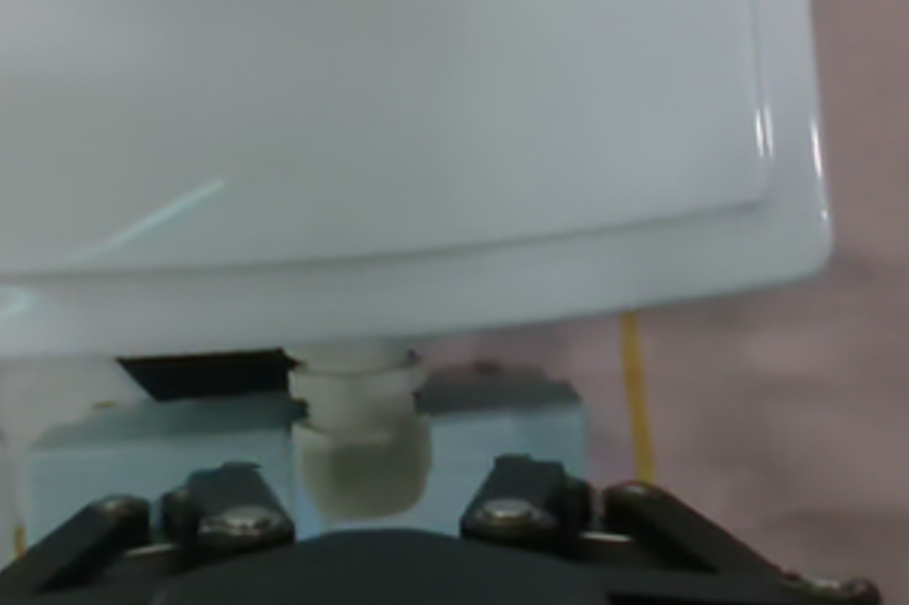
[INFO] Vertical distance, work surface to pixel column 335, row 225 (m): 0.198
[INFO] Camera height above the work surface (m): 0.435
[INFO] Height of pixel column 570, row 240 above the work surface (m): 0.196
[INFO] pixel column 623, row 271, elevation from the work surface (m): 0.195
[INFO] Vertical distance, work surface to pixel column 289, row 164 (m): 0.198
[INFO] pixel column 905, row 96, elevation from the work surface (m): 0.000
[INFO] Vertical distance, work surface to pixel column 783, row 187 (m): 0.196
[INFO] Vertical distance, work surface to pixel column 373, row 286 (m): 0.196
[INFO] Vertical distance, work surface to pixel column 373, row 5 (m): 0.199
